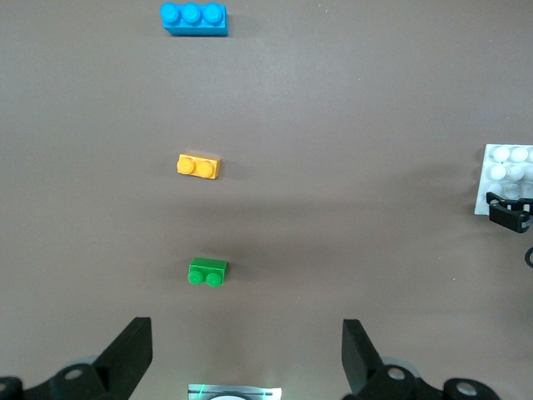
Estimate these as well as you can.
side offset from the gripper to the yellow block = 11.7 centimetres to the left
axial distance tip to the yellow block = 37.4 centimetres
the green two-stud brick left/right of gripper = left
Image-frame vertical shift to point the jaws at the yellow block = up
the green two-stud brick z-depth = 57.4 centimetres
